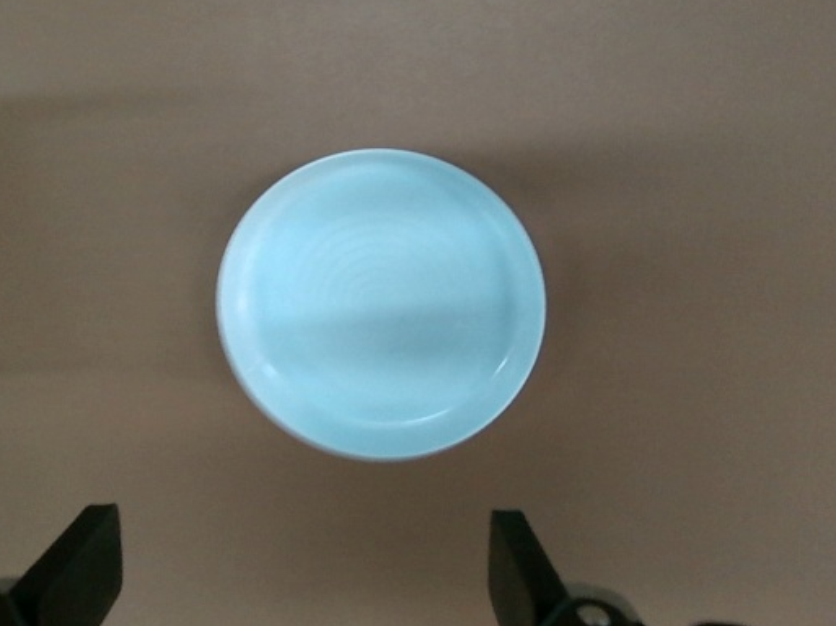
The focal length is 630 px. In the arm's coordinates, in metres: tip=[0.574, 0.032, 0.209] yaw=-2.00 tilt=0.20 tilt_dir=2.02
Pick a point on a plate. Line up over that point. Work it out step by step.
Plate: pixel (378, 305)
Going straight down, the gripper lands at: (377, 303)
Gap right in the image ≈ 0.001 m
Gap up in the image ≈ -0.002 m
Image right, in the arm's axes = (cos(yaw), sin(yaw)) = (cos(-2.00), sin(-2.00)) = (-0.416, -0.909)
Image up, in the arm's axes = (-sin(yaw), cos(yaw)) = (0.909, -0.416)
Move = gap right × image right + gap up × image up = 0.001 × (-0.416, -0.909) + (-0.002) × (0.909, -0.416) = (-0.002, 0.000) m
New position = tip + move = (0.574, 0.032) + (-0.002, 0.000) = (0.572, 0.032) m
Length of the move = √((-0.002)² + 0.000²) = 0.002 m
Lined up before moving (within 0.02 m)? 0.002 < 0.02, so yes
